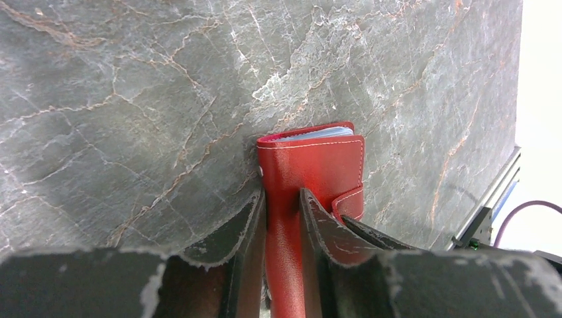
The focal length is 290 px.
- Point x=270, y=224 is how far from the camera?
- 15.0 centimeters
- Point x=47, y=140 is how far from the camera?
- 9.3 centimeters
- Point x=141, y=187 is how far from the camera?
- 11.4 centimeters
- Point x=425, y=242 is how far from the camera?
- 30.8 centimeters
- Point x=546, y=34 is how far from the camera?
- 44.8 centimeters
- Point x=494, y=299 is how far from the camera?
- 3.0 centimeters
